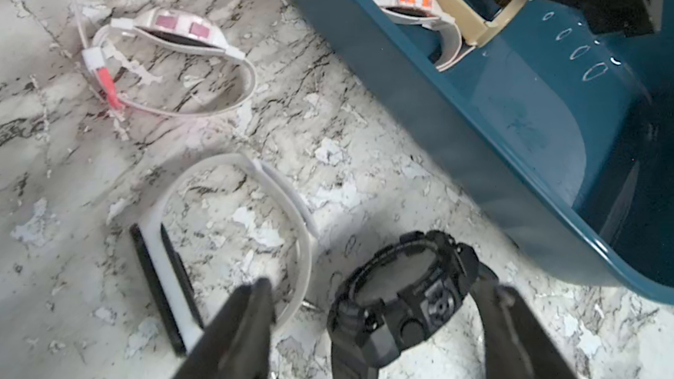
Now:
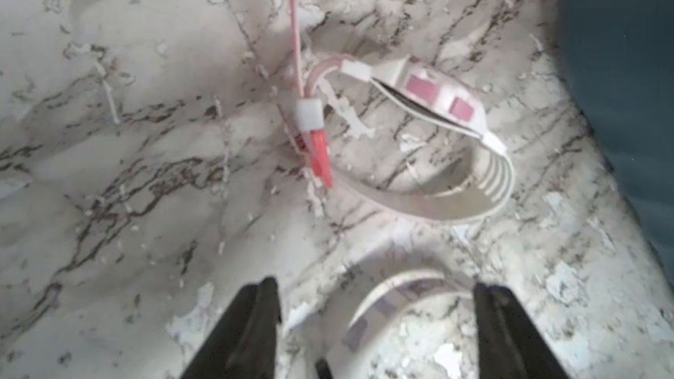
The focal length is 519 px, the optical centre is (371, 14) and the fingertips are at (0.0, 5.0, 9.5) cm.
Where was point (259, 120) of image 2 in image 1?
[69, 86]
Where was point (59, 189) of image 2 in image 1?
out of view
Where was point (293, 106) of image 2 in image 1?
[93, 71]
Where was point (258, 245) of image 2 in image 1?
[79, 167]
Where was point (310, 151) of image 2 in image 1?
[103, 89]
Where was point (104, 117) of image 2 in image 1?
out of view
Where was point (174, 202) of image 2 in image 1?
[6, 150]
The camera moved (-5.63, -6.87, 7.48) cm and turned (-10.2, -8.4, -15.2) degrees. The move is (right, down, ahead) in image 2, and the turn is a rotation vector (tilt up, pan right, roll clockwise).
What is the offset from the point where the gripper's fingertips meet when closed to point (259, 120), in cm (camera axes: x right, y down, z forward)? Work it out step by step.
Match in image 1: (69, 86)
Lens distortion: small
With the camera's turn undone = (69, 86) rotated by (10.2, 8.4, 15.2) degrees = (166, -74)
Parallax in y = -74 - 120 = -194 px
Pixels from centre = -74 - 14 = -88 px
Depth = (focal length * move down - pixels from centre * move ahead) / parallax = (519 * (-6.87) - (-88) * 7.48) / (-194) = (-3565.53 - (-658.24)) / (-194) = -2907.29 / (-194) = 15.0 cm
Right of the camera ~ -3.2 cm
Down from the camera ~ 2.9 cm
Offset = (right, down, depth) - fingertips = (-3.2, 2.9, 15.0) - (0.0, 5.0, 9.5) = (-3.2, -2.1, 5.5) cm
Would closing now pinch that exact spot? no
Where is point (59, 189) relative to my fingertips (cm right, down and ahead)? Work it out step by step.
Match in image 1: out of view, so can't triangulate
Depth ~ 13.0 cm
Right of the camera ~ -7.9 cm
Down from the camera ~ 4.1 cm
Offset = (right, down, depth) - fingertips = (-7.9, 4.1, 13.0) - (0.0, 5.0, 9.5) = (-7.9, -0.9, 3.5) cm
Would closing now pinch that exact spot? no
